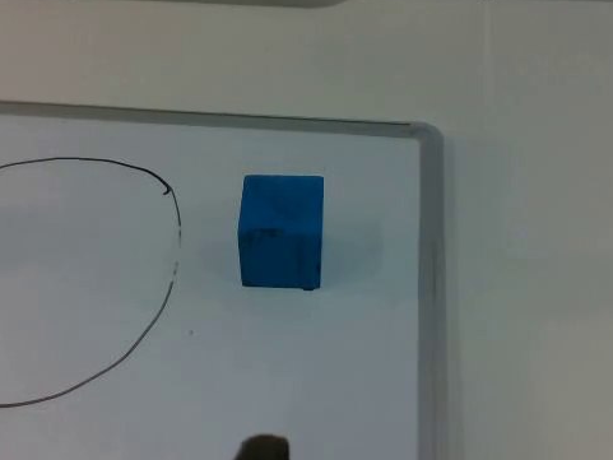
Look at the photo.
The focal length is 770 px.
Q1. how far between the point at x=560, y=428 and the point at x=19, y=185
(in mm) A rough figure will do. Number only.
A1. 392

Q2. In this picture, how far from the camera is the point at x=19, y=185 (mm)? A rough figure will do. Number only.
A2. 556

Q3. From the camera, how far is the point at x=560, y=428 (mm)? A rough figure will do. Number only.
A3. 411

Q4. 400 mm — is the point at x=261, y=78 closer than that to the camera?
A4. Nope.

Q5. Tell me how far into the scene the point at x=421, y=353 sits, measured from the camera. (in mm) A rough figure will do. Number only.
A5. 446

Q6. What's the camera's distance to the point at x=502, y=83 (mm)? A rough figure will do. Number only.
A6. 630

Q7. How far is the point at x=261, y=78 away from the point at x=421, y=353 (mm)? A rough figure will do. Number only.
A7. 295

